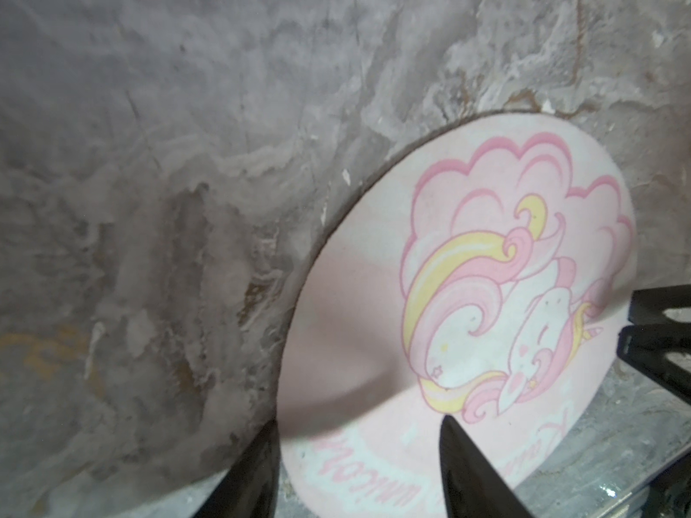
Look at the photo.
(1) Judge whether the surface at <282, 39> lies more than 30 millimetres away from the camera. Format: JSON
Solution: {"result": true}
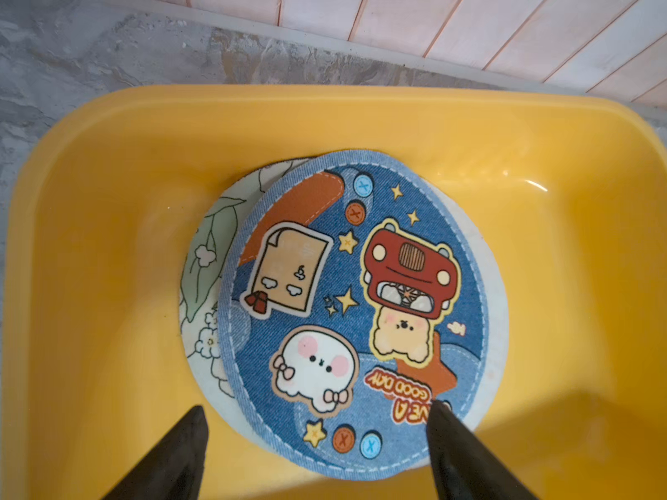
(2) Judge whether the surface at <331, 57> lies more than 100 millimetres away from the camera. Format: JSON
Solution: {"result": true}
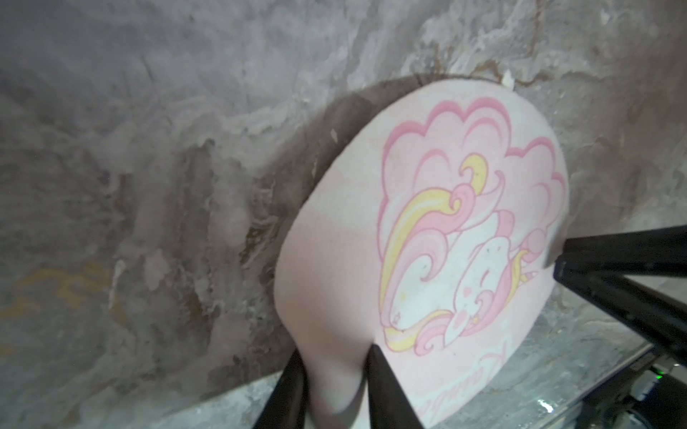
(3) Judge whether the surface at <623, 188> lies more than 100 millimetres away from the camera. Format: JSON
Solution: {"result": true}
